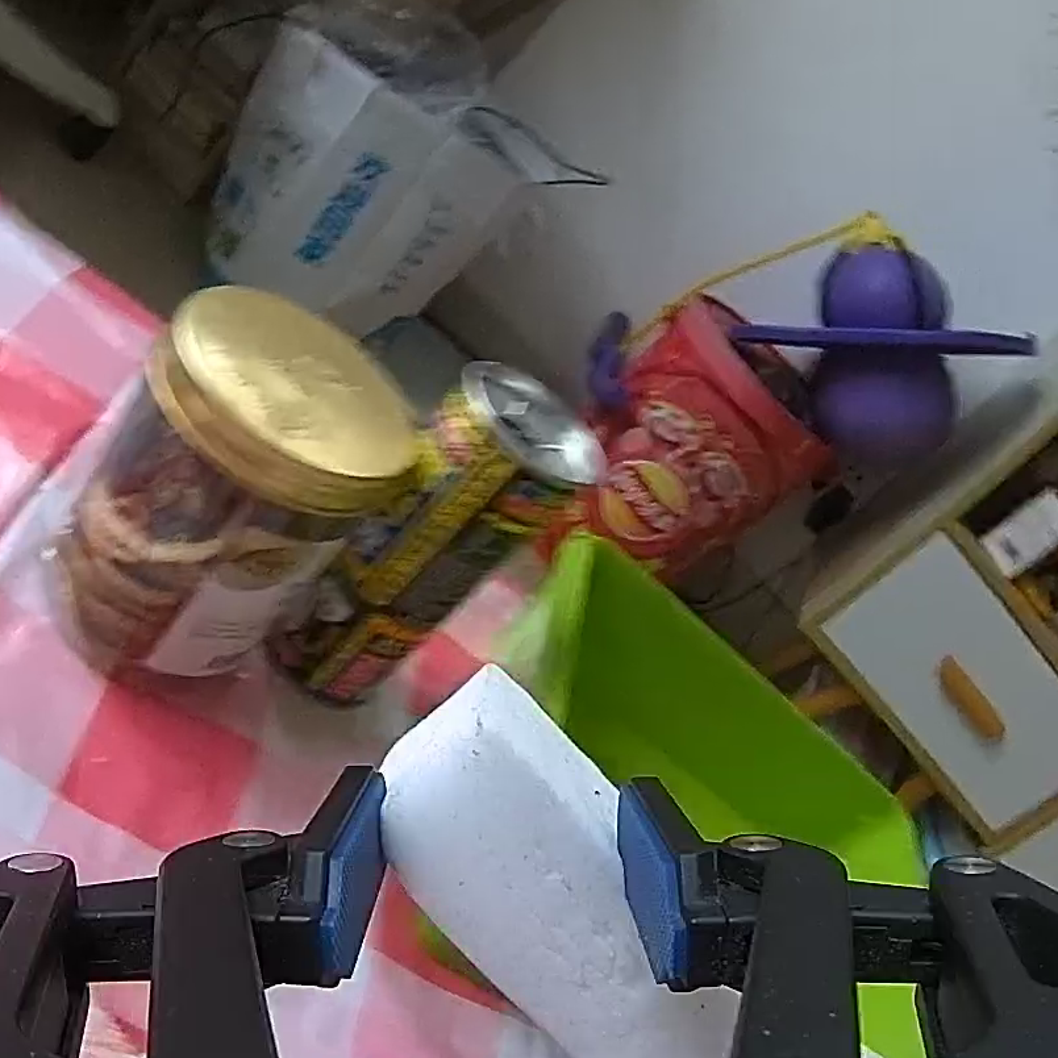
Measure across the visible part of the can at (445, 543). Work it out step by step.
Real span ≈ 13.5 cm
Edges: (334, 702), (552, 392)
Apparent span = √((552 − 334)² + (702 − 392)²) = 379 px
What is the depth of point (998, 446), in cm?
98.3
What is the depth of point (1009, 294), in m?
1.106
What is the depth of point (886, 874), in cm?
47.1
